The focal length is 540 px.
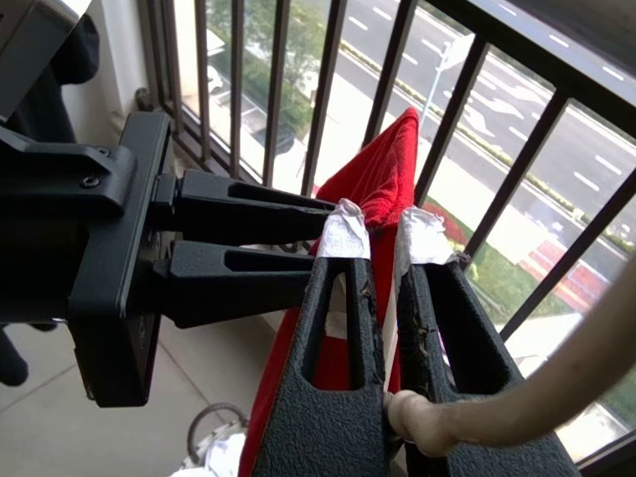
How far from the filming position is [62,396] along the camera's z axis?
4.636ft

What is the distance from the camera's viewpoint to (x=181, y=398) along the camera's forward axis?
4.711 ft

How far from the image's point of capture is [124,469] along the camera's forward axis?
1.321m

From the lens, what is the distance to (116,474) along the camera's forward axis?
1314 mm

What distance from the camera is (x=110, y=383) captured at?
161 mm

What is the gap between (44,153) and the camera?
0.172 meters

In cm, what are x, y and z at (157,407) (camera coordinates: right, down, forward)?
(-41.4, 43.7, 140.9)

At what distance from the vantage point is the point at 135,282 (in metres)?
0.155

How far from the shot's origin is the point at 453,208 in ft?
3.076

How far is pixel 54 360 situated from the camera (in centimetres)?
147.1
